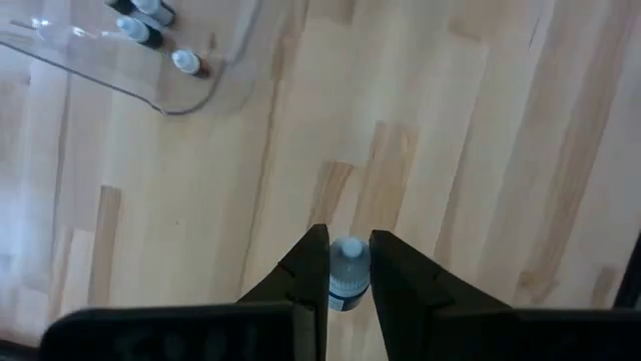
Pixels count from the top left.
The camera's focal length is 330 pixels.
Along the camera's viewing axis, the spot at pixel (559,30) is 29.3cm out.
The vector from the spot at pixel (452,87) to the spot at pixel (175,15) has a length of 27.3cm.
As for the spot at pixel (389,267) and the spot at pixel (150,149), the farther away is the spot at pixel (150,149).
The camera depth at the spot at pixel (452,87) is 30.5cm.
The distance from the spot at pixel (366,114) to the spot at pixel (389,267) is 24.8cm.
The spot at pixel (175,15) sits 30.9cm from the camera.
The spot at pixel (32,273) lies at roughly 35.0cm from the camera.
The distance between the lens and the spot at pixel (366,114) is 31.2cm.
